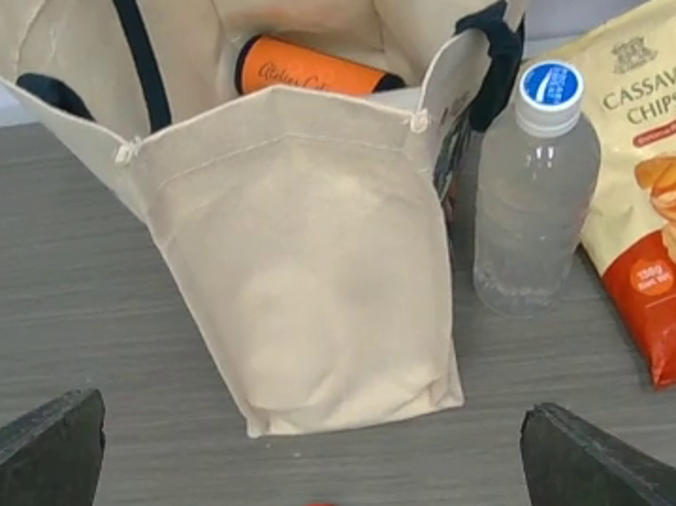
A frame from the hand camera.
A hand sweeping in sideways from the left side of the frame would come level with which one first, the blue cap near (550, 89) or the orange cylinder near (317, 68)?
The orange cylinder
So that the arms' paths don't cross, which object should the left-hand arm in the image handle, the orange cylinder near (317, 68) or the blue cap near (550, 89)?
The orange cylinder
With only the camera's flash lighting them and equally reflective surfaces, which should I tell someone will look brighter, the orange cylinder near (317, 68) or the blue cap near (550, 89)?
The blue cap
